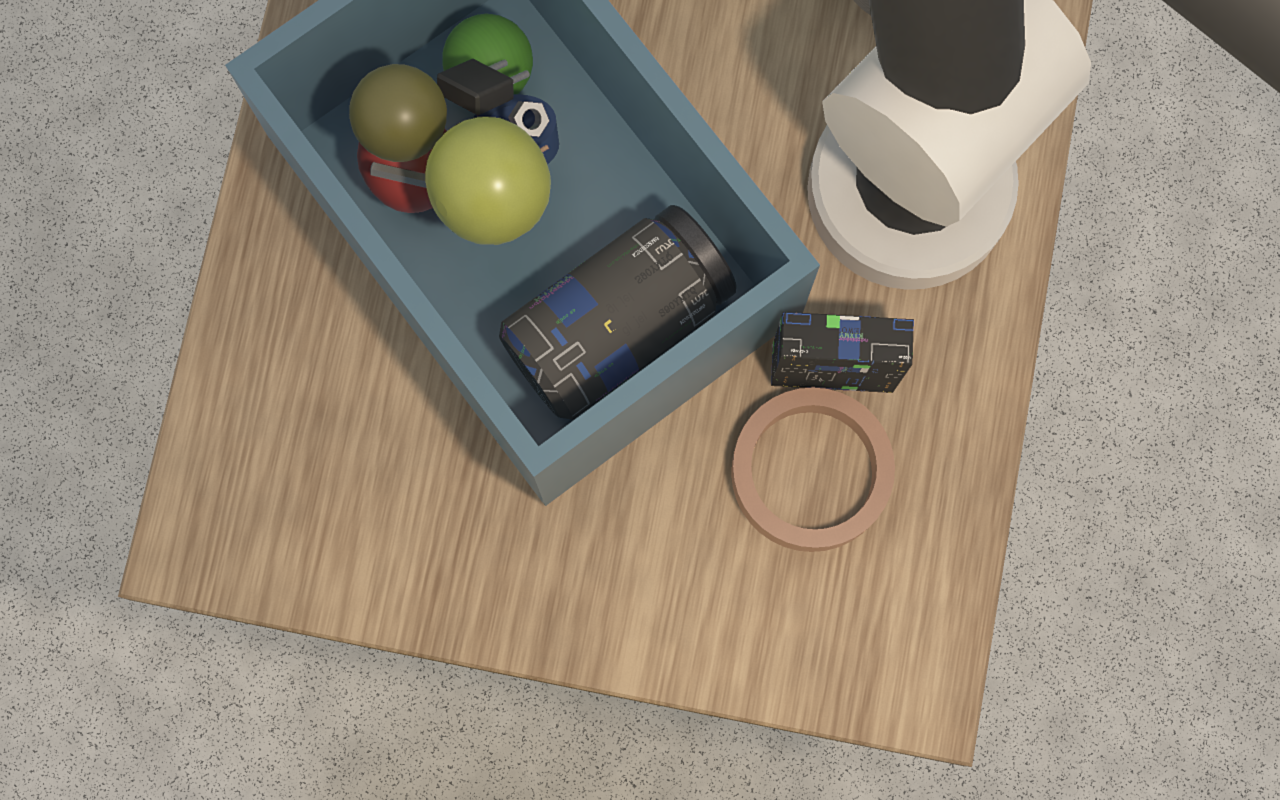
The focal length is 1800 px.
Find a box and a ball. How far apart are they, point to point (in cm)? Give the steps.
Box: at (841, 352), depth ≈ 103.9 cm
Ball: at (398, 113), depth ≈ 102.9 cm
Offset across the image ≈ 28.8 cm
Depth offset = 103.9 - 102.9 = 1.0 cm
Total distance = sqrt(offset across the image^2 + depth offset^2) = sqrt(28.8^2 + 1.0^2) = 28.8 cm
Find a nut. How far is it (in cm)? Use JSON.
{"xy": [537, 112], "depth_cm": 106.7}
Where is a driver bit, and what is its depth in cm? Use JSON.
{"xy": [398, 174], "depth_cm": 107.6}
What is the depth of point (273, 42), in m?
1.039
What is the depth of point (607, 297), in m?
1.055
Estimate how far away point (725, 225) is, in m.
1.095
